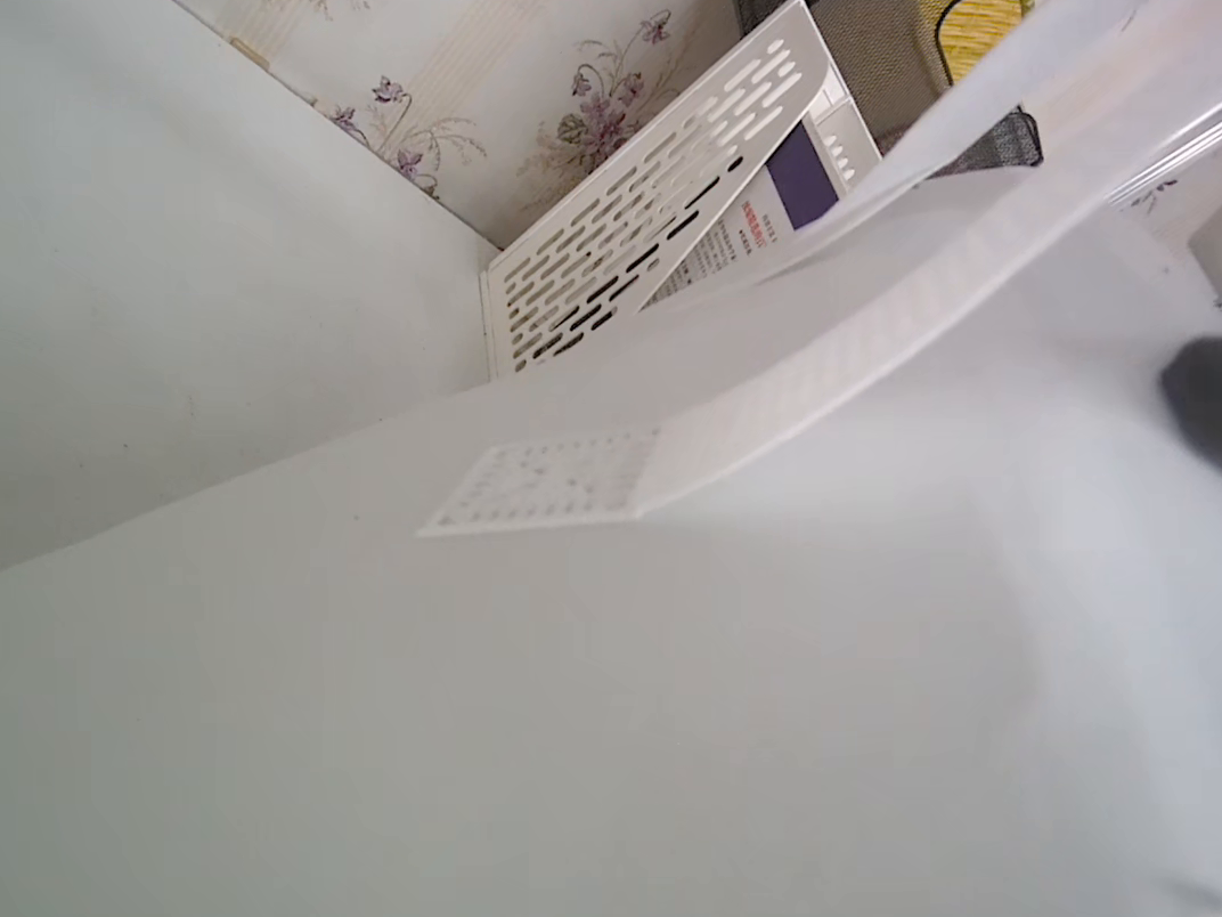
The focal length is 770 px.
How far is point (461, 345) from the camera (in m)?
0.52
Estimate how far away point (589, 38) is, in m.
0.56
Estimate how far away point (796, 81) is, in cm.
44.5
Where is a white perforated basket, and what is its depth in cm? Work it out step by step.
Position in the image: (581, 270)
Opposite edges: (492, 349), (827, 53)
Span in the image = √((827 - 492)² + (349 - 53)²) = 447 px
True span ≈ 27.0 cm
Depth = focal length × true span / span in the image = 770 × 27.0 / 447 = 46.5 cm
